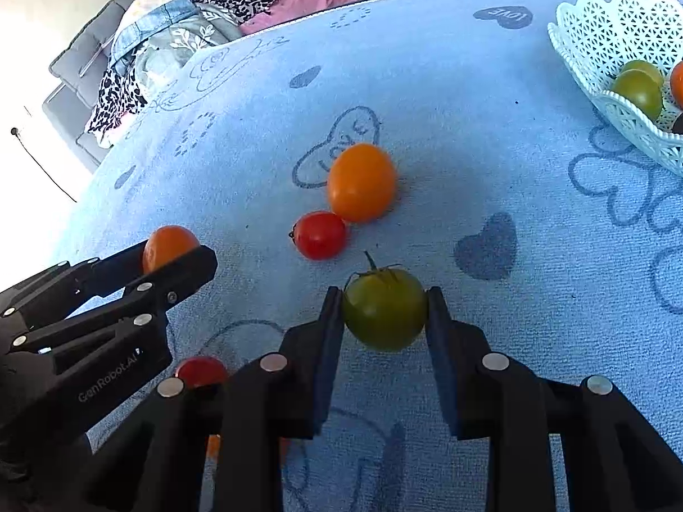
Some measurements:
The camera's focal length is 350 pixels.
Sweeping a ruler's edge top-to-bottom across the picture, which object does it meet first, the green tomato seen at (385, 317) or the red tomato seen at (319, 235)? The red tomato
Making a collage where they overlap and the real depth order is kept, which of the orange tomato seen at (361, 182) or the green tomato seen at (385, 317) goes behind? The orange tomato
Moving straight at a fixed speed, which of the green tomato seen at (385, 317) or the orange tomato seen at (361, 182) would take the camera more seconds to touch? The orange tomato
